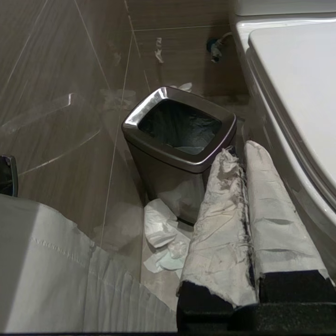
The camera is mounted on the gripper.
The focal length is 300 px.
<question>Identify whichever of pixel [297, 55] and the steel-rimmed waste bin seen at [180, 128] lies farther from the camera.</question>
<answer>the steel-rimmed waste bin seen at [180, 128]</answer>
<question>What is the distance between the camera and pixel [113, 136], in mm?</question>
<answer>658 mm</answer>
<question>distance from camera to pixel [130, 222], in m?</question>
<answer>0.736 m</answer>
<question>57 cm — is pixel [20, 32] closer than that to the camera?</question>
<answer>yes</answer>
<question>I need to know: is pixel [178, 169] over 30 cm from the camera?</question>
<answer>yes</answer>
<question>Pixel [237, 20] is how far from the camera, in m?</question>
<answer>0.624 m</answer>
